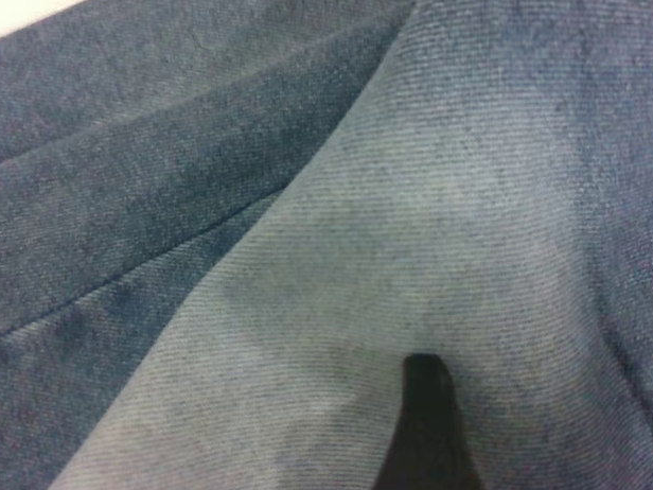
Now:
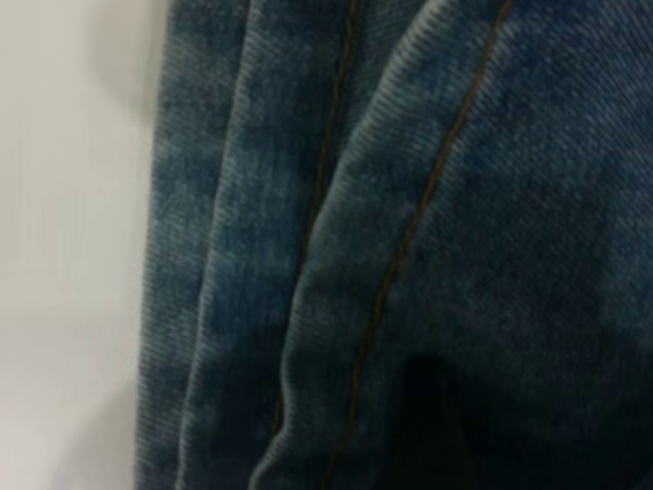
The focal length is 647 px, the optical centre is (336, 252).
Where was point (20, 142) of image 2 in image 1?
out of view
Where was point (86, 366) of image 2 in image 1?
out of view
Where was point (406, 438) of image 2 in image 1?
on the gripper
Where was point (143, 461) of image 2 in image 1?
out of view
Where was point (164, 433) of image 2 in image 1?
out of view
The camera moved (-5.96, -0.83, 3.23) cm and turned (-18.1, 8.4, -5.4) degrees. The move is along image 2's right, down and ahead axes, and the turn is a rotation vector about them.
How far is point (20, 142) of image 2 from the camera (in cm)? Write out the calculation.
Same point in image 1: out of view, so can't triangulate
Estimated depth ≈ 12.3 cm
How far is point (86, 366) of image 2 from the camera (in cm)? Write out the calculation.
Same point in image 1: out of view, so can't triangulate
Estimated depth ≈ 12.9 cm
